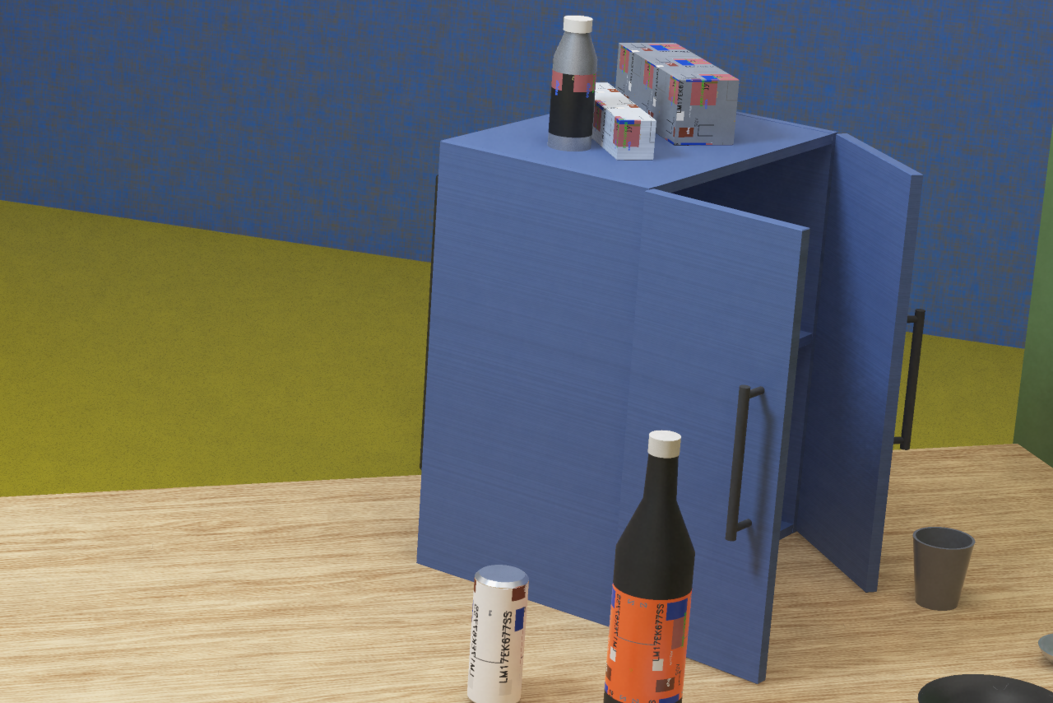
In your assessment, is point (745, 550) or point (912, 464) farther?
point (912, 464)

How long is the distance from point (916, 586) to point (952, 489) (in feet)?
1.29

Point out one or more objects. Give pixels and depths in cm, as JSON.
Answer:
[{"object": "box", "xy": [679, 92], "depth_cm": 288.5}, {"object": "cup", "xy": [940, 566], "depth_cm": 293.3}]

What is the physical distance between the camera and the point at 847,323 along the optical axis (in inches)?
118.27

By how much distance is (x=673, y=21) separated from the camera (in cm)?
609.3

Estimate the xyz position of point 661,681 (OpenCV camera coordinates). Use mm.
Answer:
(129, 314, 2567)

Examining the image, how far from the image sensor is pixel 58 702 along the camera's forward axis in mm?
2590

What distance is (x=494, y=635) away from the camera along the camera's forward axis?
2611mm

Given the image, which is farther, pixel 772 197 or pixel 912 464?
pixel 912 464

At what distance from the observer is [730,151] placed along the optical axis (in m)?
2.90

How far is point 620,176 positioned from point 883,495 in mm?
492

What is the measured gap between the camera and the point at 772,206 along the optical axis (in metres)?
3.08

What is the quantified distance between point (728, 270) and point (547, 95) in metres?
3.61

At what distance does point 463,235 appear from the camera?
285.5cm

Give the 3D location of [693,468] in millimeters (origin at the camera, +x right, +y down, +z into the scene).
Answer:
(170, 119, 2729)

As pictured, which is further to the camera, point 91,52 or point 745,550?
point 91,52

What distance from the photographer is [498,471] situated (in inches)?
113.96

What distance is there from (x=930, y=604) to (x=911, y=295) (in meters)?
3.20
